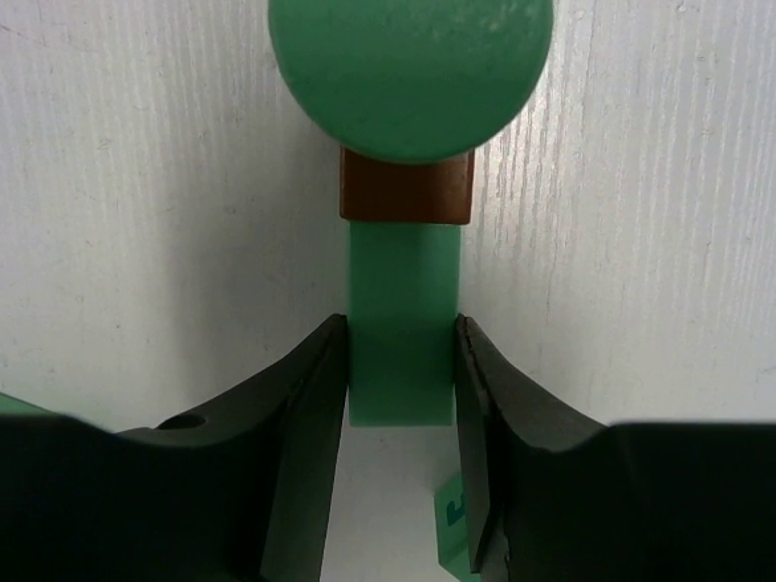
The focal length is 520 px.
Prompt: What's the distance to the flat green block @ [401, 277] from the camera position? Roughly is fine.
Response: ~133 mm.

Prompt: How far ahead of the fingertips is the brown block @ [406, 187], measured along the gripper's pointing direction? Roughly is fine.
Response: ~5 mm.

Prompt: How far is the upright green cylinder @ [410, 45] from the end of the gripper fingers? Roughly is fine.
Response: ~106 mm.

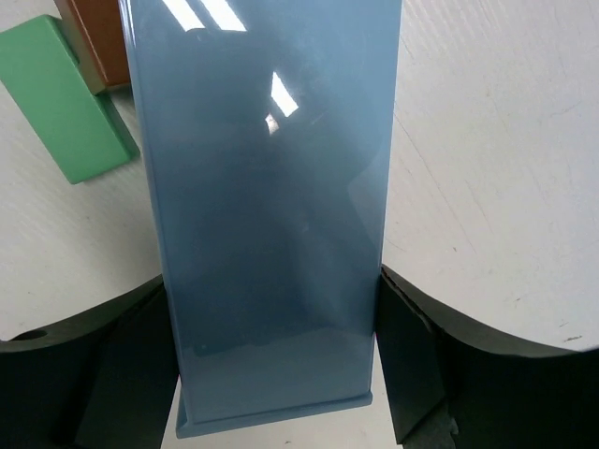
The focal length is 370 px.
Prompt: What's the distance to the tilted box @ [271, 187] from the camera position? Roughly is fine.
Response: ~107 mm.

